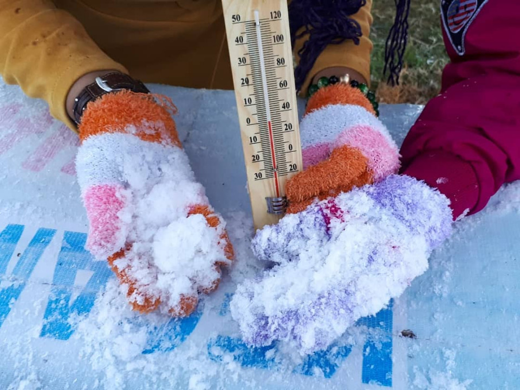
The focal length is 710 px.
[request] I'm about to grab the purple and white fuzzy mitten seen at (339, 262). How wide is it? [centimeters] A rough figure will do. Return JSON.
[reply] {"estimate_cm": 9}
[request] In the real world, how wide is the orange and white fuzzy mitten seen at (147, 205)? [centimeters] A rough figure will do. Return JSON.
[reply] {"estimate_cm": 9}
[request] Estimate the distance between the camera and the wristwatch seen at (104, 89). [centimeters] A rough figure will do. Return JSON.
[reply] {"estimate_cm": 63}
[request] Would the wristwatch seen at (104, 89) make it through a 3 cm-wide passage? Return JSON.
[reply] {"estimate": true}
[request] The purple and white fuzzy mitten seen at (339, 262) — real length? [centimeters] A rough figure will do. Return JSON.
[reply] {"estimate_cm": 18}
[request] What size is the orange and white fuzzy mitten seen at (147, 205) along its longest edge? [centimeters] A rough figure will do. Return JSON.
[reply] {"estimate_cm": 18}
